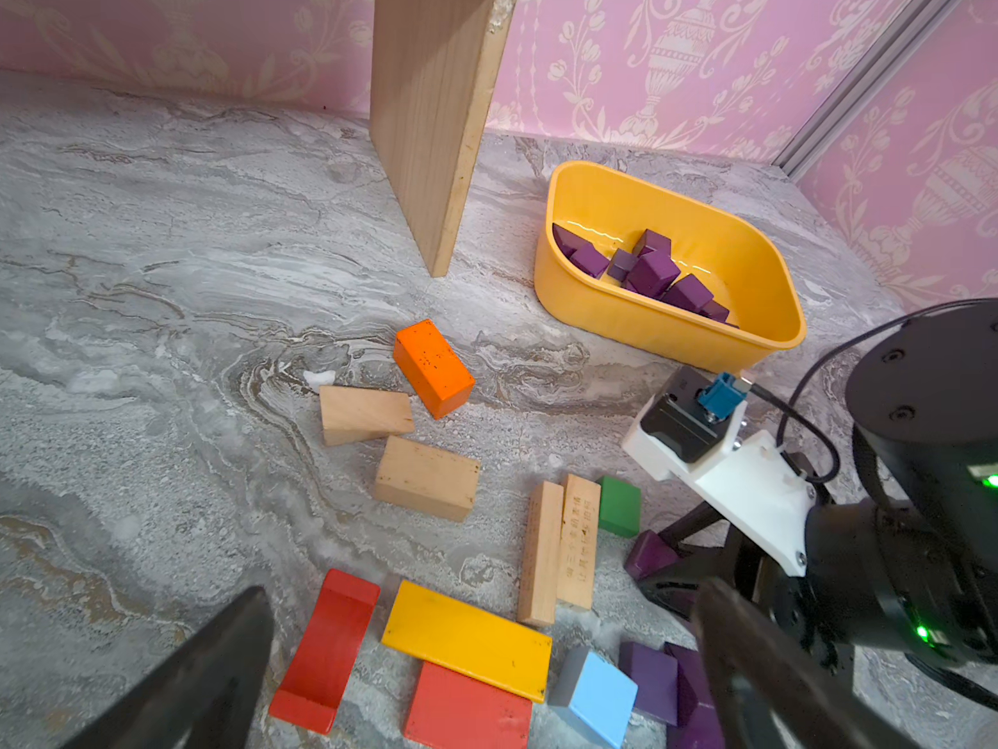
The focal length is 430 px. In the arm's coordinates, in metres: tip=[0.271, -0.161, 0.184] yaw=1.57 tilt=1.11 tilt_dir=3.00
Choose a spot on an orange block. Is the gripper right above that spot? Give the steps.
Orange block: pixel (432, 369)
Where the gripper would land: (396, 651)
Offset right in the picture ≈ 0.004 m
Offset up in the picture ≈ 0.154 m
Picture right, in the arm's axes = (cos(yaw), sin(yaw)) = (cos(1.57), sin(1.57)) = (0.001, 1.000)
Picture up, in the arm's axes = (-sin(yaw), cos(yaw)) = (-1.000, 0.001)
Move = offset right × picture right + offset up × picture up = 0.004 × (0.001, 1.000) + 0.154 × (-1.000, 0.001) = (-0.154, 0.004) m
Goal = tip + move = (0.271, -0.161) + (-0.154, 0.004) = (0.117, -0.157) m
Length of the move = √((-0.154)² + 0.004²) = 0.154 m
Lined up (within 0.02 m)? 0.154 ≥ 0.02, so no
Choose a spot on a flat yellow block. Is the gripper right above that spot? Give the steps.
Flat yellow block: pixel (466, 628)
Where the gripper would land: (396, 651)
Offset right in the picture ≈ 0.036 m
Offset up in the picture ≈ 0.010 m
Picture right, in the arm's axes = (cos(yaw), sin(yaw)) = (cos(1.57), sin(1.57)) = (0.001, 1.000)
Picture up, in the arm's axes = (-sin(yaw), cos(yaw)) = (-1.000, 0.001)
Move = offset right × picture right + offset up × picture up = 0.036 × (0.001, 1.000) + 0.010 × (-1.000, 0.001) = (-0.010, 0.036) m
Goal = tip + move = (0.271, -0.161) + (-0.010, 0.036) = (0.261, -0.125) m
Length of the move = √((-0.010)² + 0.036²) = 0.037 m
Lined up (within 0.02 m)? 0.037 ≥ 0.02, so no
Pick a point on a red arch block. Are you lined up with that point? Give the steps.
Red arch block: pixel (329, 653)
Where the gripper would land: (396, 651)
Offset right in the picture ≈ -0.033 m
Offset up in the picture ≈ -0.001 m
Picture right, in the arm's axes = (cos(yaw), sin(yaw)) = (cos(1.57), sin(1.57)) = (0.001, 1.000)
Picture up, in the arm's axes = (-sin(yaw), cos(yaw)) = (-1.000, 0.001)
Move = offset right × picture right + offset up × picture up = -0.033 × (0.001, 1.000) + (-0.001) × (-1.000, 0.001) = (0.001, -0.033) m
Goal = tip + move = (0.271, -0.161) + (0.001, -0.033) = (0.272, -0.194) m
Length of the move = √(0.001² + (-0.033)²) = 0.033 m
Lined up (within 0.02 m)? 0.033 ≥ 0.02, so no
